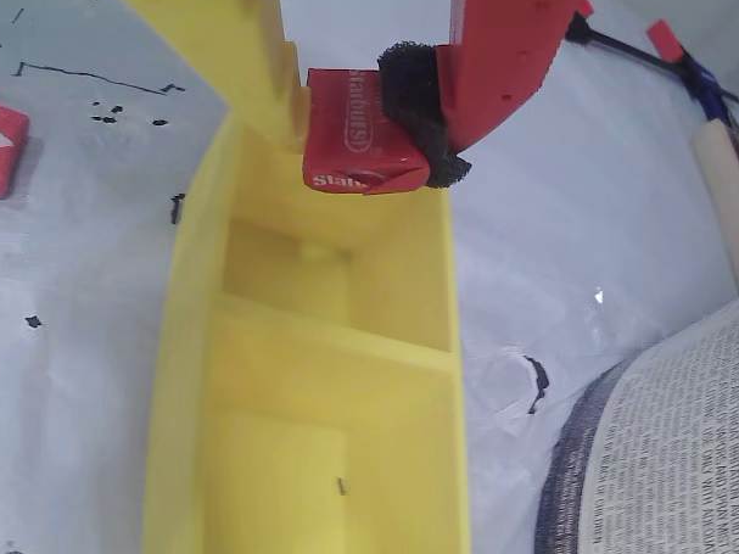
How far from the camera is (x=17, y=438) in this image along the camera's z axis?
0.361 ft

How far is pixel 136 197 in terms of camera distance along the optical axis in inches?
5.84

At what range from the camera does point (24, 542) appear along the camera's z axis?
10.4 cm

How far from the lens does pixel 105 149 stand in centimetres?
14.9

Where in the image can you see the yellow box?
[182, 354]

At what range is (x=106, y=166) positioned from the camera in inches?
5.78

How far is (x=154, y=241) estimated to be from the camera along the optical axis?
14.6cm
